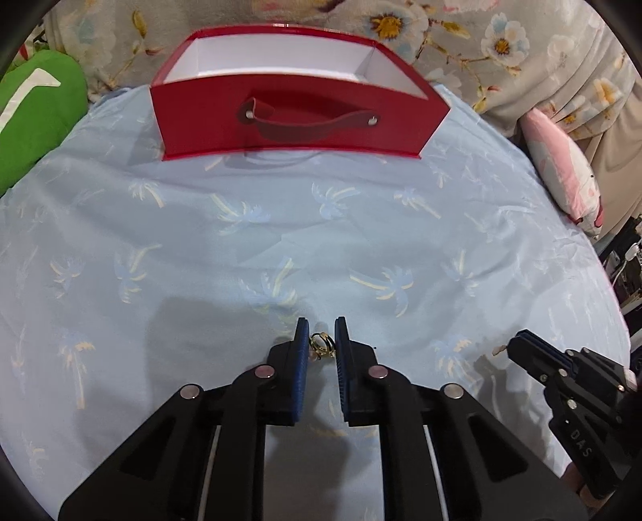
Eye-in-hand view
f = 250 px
farther from viewpoint the spot at (389, 72) vs the spot at (240, 249) - The spot at (389, 72)
farther from viewpoint the spot at (219, 62) vs the spot at (485, 109) - The spot at (485, 109)
farther from viewpoint the spot at (410, 111) vs the spot at (117, 180) - The spot at (410, 111)
camera depth of the spot at (313, 461) - 3.9 in
